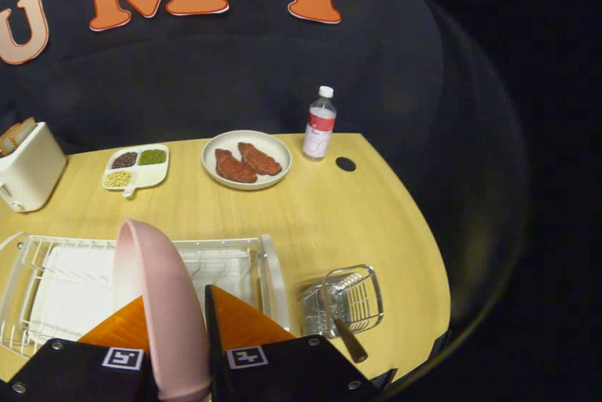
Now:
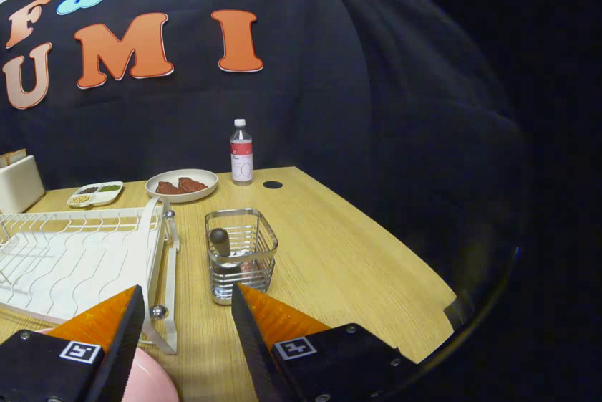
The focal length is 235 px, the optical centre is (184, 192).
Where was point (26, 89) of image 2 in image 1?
[19, 41]
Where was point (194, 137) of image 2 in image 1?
[253, 89]
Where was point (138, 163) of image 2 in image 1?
[182, 117]
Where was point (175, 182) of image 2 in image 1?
[235, 150]
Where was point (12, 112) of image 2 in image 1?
[8, 68]
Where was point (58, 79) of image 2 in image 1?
[61, 24]
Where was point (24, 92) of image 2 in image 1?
[18, 45]
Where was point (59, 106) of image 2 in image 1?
[68, 53]
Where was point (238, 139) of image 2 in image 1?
[320, 110]
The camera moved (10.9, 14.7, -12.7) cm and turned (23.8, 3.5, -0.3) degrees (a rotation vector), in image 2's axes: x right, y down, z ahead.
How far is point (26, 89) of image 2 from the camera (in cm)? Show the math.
Same point in image 1: (19, 41)
Lens distortion: too large to triangulate
Depth by eye ≈ 68.0 cm
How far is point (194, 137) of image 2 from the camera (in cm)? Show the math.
Same point in image 1: (253, 89)
Lens distortion: too large to triangulate
Depth by eye ≈ 74.3 cm
